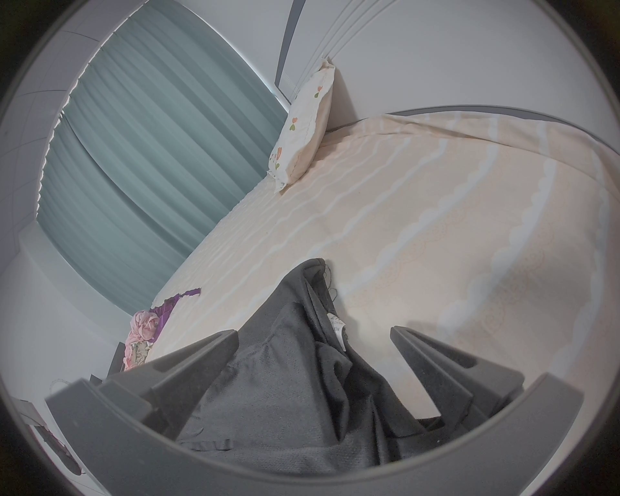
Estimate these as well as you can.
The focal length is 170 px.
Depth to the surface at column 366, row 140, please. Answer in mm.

372

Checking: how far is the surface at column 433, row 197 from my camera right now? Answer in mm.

150

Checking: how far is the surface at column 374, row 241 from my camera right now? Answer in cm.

16.7

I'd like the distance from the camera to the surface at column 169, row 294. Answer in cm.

80.0

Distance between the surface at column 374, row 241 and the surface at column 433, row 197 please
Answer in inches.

3.3

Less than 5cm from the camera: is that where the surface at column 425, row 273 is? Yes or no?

No.

